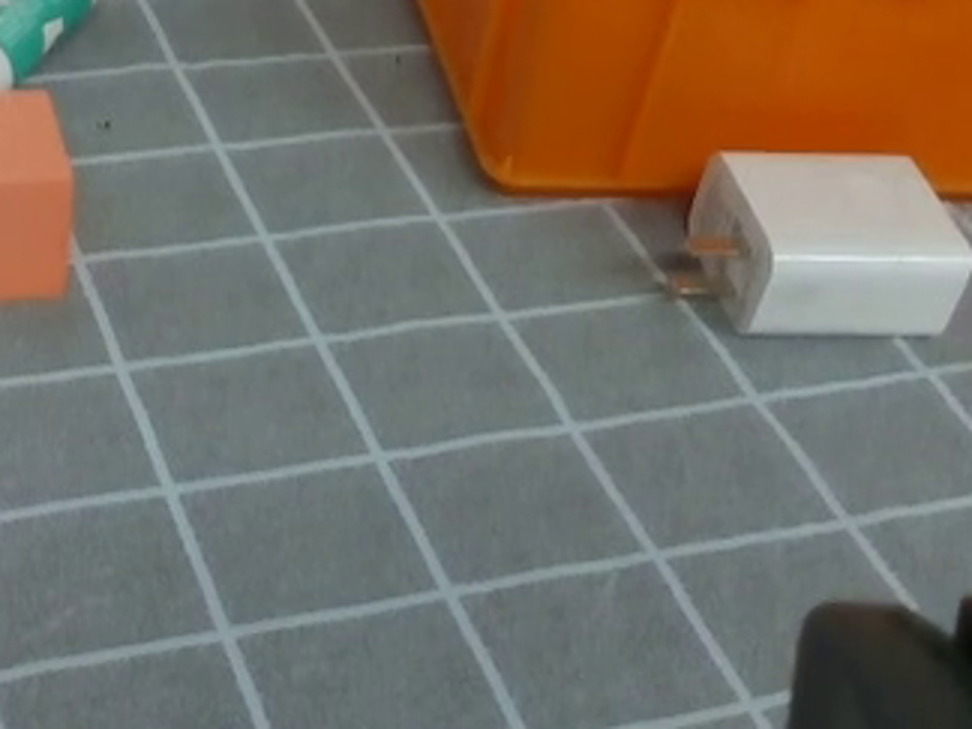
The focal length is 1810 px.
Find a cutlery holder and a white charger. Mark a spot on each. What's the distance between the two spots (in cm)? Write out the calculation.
Cutlery holder: pixel (640, 10), depth ≈ 46.0 cm
White charger: pixel (814, 244), depth ≈ 44.3 cm
Difference in the image plane ≈ 7.1 cm
Depth difference = 46.0 − 44.3 = 1.7 cm
Straight-line distance = √(difference in the image plane² + depth difference²) = √(7.1² + 1.7²) = 7.3 cm
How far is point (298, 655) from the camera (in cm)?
36.5
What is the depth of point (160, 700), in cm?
35.4
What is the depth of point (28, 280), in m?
0.44
